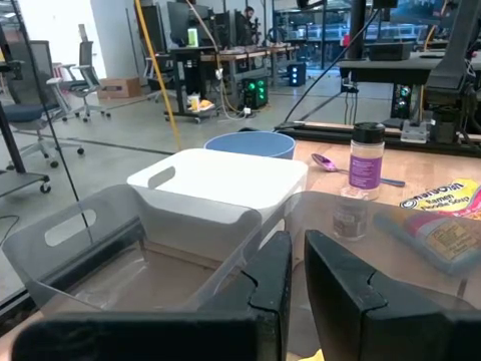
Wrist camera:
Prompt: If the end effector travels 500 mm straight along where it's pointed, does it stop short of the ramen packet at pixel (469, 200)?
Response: no

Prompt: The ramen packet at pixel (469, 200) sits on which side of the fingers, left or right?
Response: right

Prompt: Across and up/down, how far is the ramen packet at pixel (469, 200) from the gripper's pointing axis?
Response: right by 233 mm, down by 93 mm

